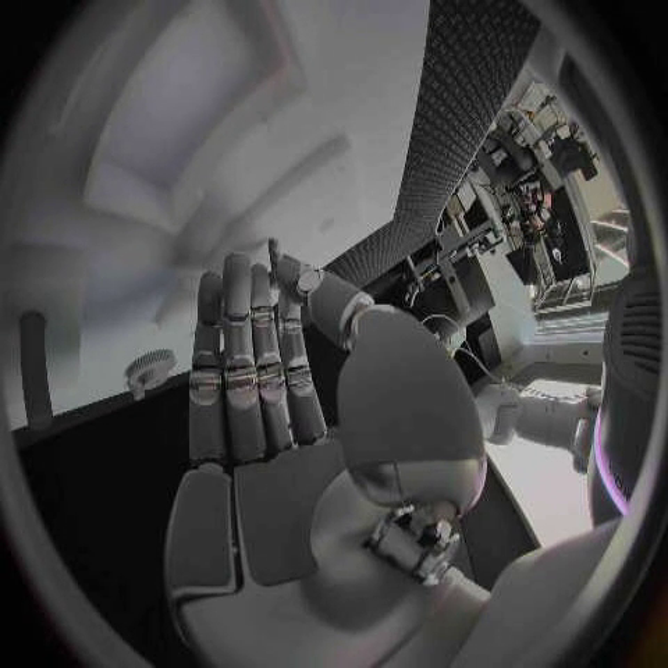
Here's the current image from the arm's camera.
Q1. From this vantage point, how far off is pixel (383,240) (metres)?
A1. About 0.298 m

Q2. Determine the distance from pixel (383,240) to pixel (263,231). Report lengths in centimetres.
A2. About 23.9 cm

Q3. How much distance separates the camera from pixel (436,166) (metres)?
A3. About 0.155 m

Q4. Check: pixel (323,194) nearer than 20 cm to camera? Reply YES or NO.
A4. YES

